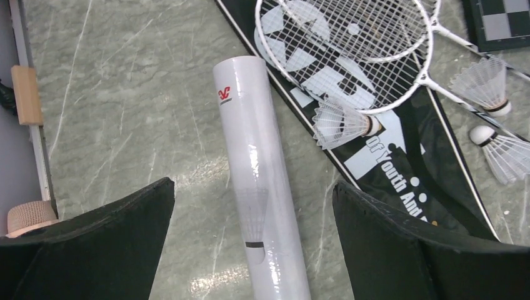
Splitting the image down the middle and listing items per half, on which half's list, right or left, does the black white-lettered racket bag seen at x=404, y=164 appear? Answer: right
Looking from the bottom of the picture upward, is the shuttlecock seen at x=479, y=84 seen later than the long whitish tube? Answer: yes
Rotate the picture so its right edge becomes the top. Is the long whitish tube now below or above the shuttlecock? Answer: below
Suppose this picture is shown in a mirrored, selfie-style preview. Does the shuttlecock appear on the right or left side of the long whitish tube? Answer: left
In a horizontally flipped print of this photo, which half, left or right, should you tell a friend to check for the part of the black white-lettered racket bag seen at x=404, y=164? Answer: left
Which is nearer to bumping into the top border of the picture: the long whitish tube or the shuttlecock? Answer: the shuttlecock
